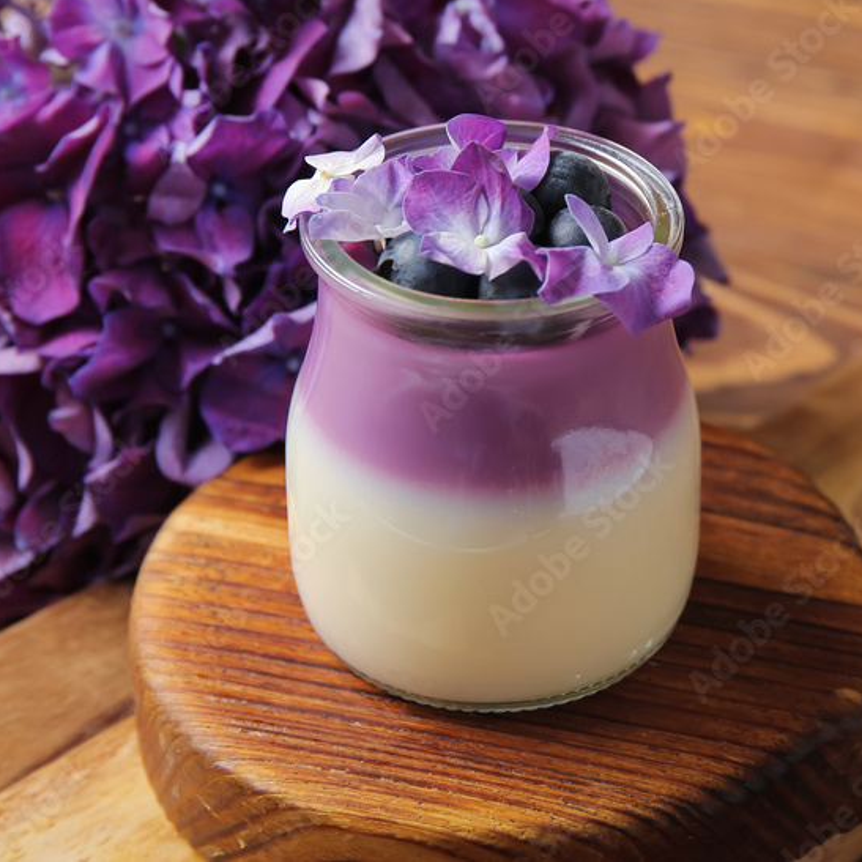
Prompt: Give me a length estimate for the cream white dessert layer at (497, 564). [cm]
Response: approximately 6.7 cm

Prompt: 9 cm of clearance, enough for the glass jar at (494, 476)? Write 1 for yes and 0 for no.
Response: 1

Prompt: How long does the glass jar at (494, 476) measure from end to end (cm)?
Response: approximately 9.8 cm

Prompt: Judging from the image, how far is the glass jar at (494, 476) from the purple dessert layer at (481, 401) (cm)?
Response: approximately 1.3 cm

Prompt: What's the distance to the glass jar at (494, 476) from the camera position (cm)?
Response: approximately 39.8 cm

